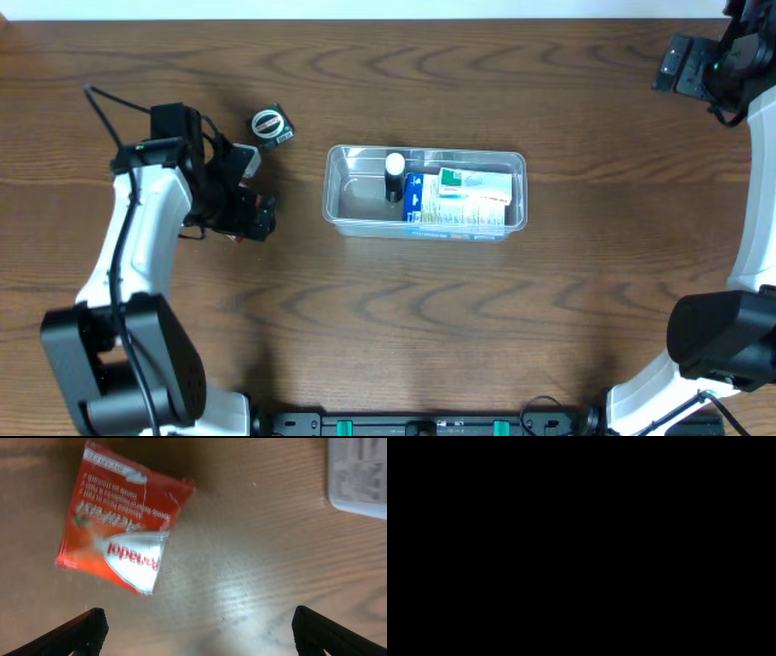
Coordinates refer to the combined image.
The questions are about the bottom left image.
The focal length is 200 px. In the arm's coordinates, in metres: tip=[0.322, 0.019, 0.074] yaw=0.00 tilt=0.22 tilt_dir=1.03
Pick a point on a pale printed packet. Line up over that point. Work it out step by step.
Pale printed packet: pixel (360, 474)
Where the gripper would land: (183, 559)
Offset right in the picture ≈ 0.115 m
Offset up in the picture ≈ 0.071 m
Picture right, in the arm's axes = (cos(yaw), sin(yaw)) = (cos(0.00), sin(0.00)) = (1.000, 0.000)
Picture up, in the arm's axes = (-sin(yaw), cos(yaw)) = (0.000, 1.000)
Move = offset right × picture right + offset up × picture up = 0.115 × (1.000, 0.000) + 0.071 × (0.000, 1.000) = (0.115, 0.071) m
New position = tip + move = (0.322, 0.019) + (0.115, 0.071) = (0.437, 0.090) m
Distance to move = √(0.115² + 0.071²) = 0.135 m
Already lined up (within 0.02 m)? 0.135 ≥ 0.02, so no
